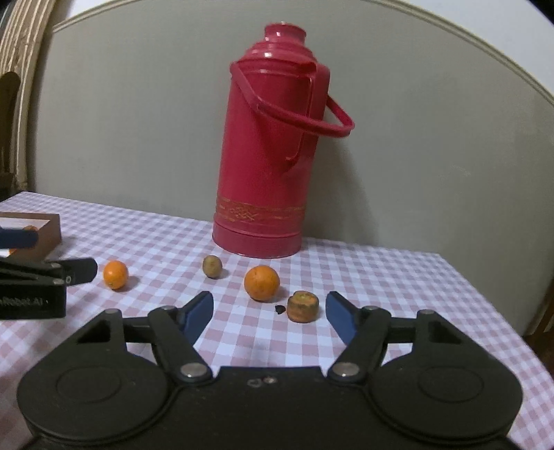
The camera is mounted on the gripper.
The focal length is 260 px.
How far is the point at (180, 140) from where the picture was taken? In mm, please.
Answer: Roughly 488 mm.
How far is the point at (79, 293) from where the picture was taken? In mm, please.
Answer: Roughly 224 mm.
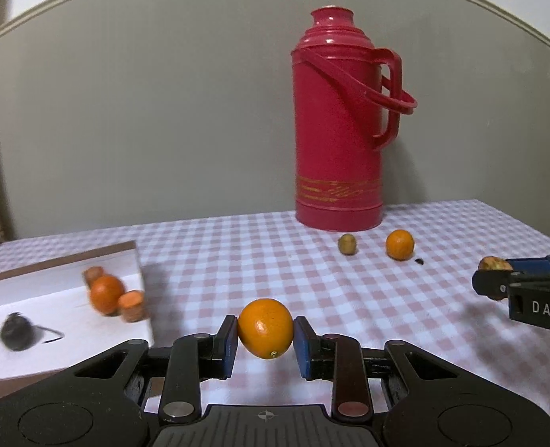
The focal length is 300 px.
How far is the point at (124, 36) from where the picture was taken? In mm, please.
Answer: Roughly 448 mm.
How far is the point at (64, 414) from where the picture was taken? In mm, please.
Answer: Roughly 44 mm.
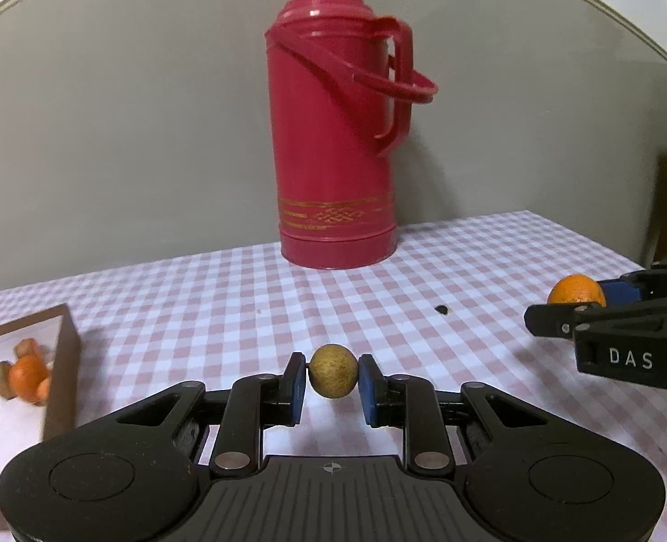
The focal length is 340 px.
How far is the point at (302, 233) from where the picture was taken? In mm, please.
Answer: Roughly 392 mm.
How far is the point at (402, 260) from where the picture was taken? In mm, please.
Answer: Roughly 409 mm.
